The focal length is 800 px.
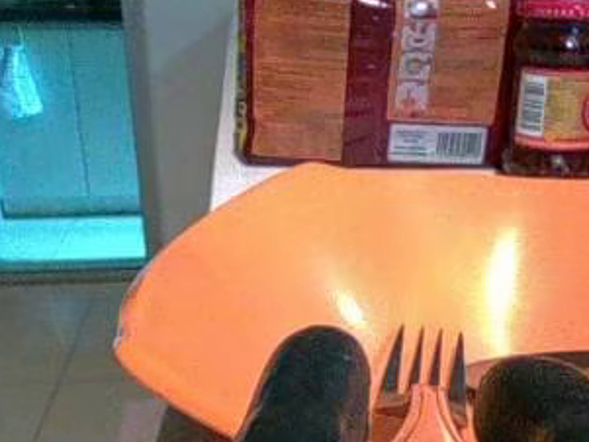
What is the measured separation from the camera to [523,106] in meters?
0.466

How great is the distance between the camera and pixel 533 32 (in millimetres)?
454

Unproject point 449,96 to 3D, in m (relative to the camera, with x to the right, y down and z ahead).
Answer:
(0.096, -0.075, 0.493)

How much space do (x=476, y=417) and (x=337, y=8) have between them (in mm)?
408

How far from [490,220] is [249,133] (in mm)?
281

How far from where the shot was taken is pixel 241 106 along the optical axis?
0.516 meters

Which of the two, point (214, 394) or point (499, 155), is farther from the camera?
point (499, 155)

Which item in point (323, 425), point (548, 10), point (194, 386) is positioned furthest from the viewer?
point (548, 10)

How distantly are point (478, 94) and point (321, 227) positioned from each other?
11.20 inches

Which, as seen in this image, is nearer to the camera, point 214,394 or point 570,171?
point 214,394

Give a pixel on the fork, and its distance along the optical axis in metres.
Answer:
(419, 439), 0.105 metres

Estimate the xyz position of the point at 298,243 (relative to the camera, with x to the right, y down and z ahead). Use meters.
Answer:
(0.002, 0.007, 0.230)

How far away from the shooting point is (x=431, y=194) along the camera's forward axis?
0.847ft

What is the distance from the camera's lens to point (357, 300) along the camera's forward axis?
22.9 centimetres

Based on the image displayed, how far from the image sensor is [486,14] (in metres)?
0.476

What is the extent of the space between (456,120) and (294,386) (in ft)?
1.416

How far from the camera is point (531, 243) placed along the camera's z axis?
24.9 cm

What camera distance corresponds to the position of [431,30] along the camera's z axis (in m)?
0.480
